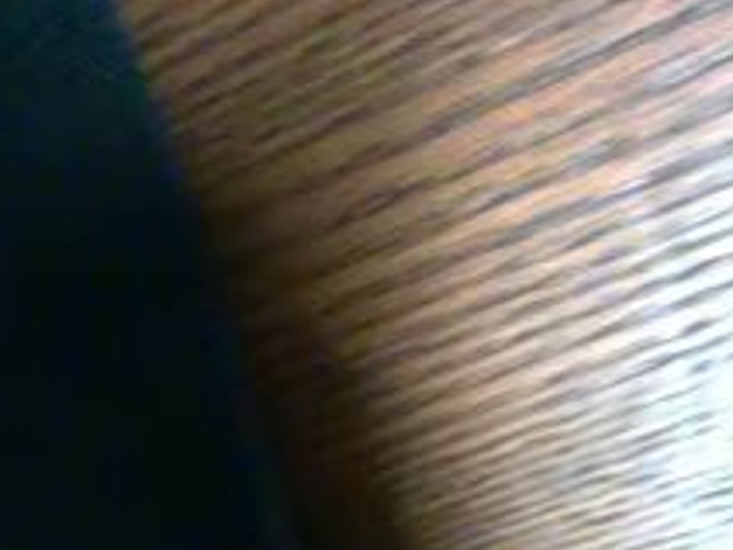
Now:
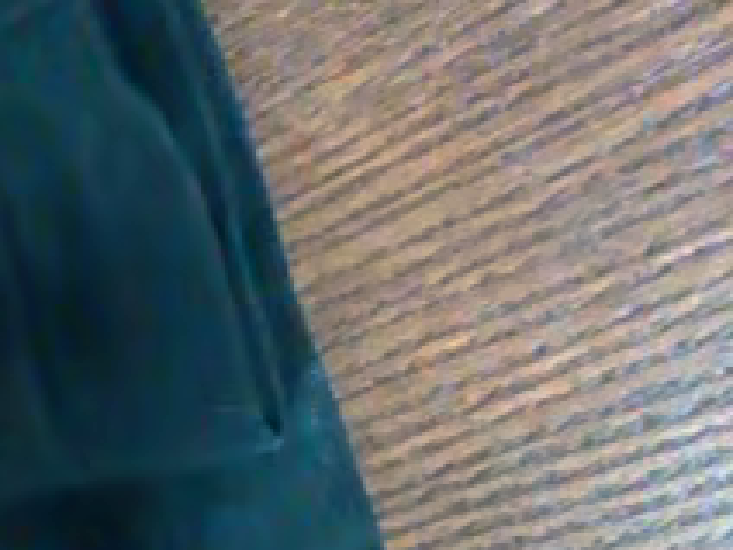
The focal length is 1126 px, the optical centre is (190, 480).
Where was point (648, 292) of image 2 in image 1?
out of view
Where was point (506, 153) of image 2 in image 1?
out of view
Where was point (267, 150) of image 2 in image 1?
out of view
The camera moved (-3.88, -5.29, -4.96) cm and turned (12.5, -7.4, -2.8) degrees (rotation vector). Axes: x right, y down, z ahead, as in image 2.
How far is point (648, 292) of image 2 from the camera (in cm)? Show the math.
Same point in image 1: out of view, so can't triangulate
Depth by eye: about 11.8 cm
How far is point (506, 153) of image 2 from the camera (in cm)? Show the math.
Same point in image 1: out of view, so can't triangulate
Depth by eye: about 11.8 cm
